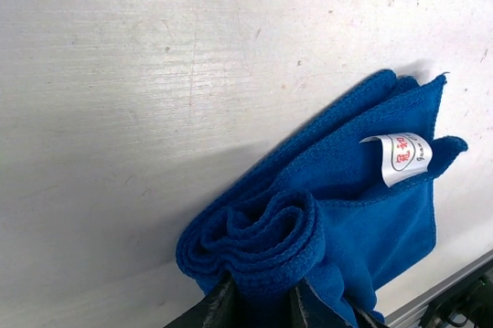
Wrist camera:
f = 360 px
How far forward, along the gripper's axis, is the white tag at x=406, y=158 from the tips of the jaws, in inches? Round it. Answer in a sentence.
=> Looking down the gripper's axis, the fingertips are behind the white tag at x=406, y=158 by 2 inches.
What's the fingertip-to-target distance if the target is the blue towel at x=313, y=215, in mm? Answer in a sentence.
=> Right now, the blue towel at x=313, y=215 is 34 millimeters from the gripper tips.
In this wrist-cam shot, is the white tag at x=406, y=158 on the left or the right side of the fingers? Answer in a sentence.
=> The white tag at x=406, y=158 is positioned to the gripper's right.
